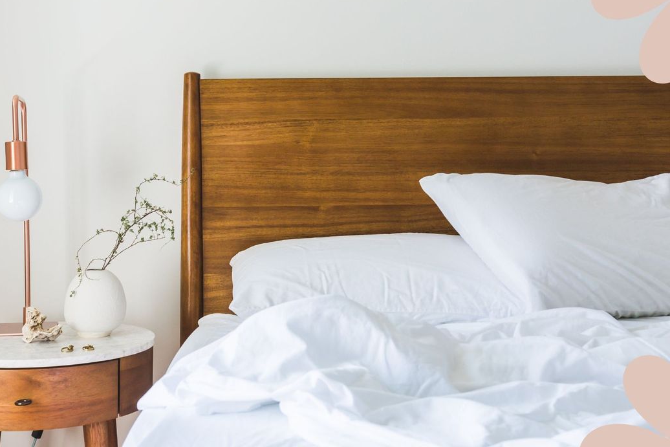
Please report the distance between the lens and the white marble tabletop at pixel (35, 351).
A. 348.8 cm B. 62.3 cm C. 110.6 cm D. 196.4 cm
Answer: D. 196.4 cm
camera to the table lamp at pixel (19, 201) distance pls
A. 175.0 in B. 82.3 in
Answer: B. 82.3 in
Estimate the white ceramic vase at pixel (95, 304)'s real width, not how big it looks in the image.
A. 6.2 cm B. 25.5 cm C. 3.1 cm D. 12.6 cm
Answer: D. 12.6 cm
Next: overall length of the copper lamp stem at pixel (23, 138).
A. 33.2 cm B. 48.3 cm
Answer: B. 48.3 cm
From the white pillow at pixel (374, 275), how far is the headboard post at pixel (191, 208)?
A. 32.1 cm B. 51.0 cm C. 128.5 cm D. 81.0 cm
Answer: B. 51.0 cm
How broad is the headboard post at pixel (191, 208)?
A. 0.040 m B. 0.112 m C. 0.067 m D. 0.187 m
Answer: A. 0.040 m
